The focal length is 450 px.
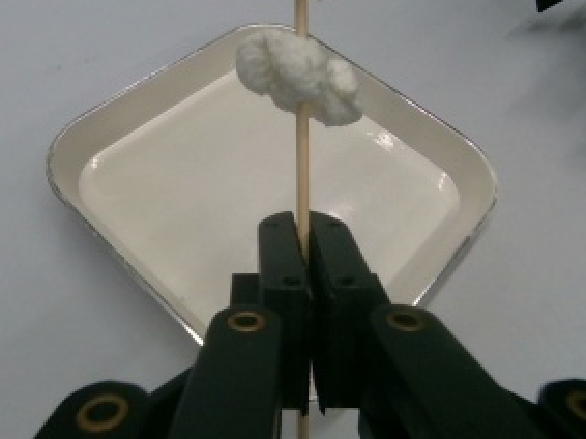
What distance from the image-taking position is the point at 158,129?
207 mm

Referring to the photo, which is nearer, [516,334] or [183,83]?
[516,334]

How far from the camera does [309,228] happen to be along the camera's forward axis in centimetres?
9.6

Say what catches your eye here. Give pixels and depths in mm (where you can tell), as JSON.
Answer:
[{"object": "thin wooden skewer", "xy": [303, 131]}, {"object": "tray", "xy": [125, 143], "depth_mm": 199}]

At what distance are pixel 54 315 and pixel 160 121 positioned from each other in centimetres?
10.1

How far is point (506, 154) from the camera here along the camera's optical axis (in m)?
0.24

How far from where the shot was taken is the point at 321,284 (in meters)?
0.08

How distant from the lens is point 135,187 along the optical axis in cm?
18.8

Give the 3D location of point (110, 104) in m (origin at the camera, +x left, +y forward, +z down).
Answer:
(0.079, 0.189, -0.050)

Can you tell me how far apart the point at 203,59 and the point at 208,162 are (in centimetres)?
5.7

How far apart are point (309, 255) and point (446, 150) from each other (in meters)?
0.15

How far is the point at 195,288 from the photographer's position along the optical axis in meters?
0.17

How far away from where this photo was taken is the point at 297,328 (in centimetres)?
7.7

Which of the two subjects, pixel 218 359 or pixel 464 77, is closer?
pixel 218 359

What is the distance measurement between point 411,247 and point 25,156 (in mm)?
173

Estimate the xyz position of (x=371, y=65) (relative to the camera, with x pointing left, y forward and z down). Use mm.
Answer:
(-44, 263, -88)

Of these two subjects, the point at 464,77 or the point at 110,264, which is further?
the point at 464,77

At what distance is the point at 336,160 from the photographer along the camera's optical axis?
8.46 inches
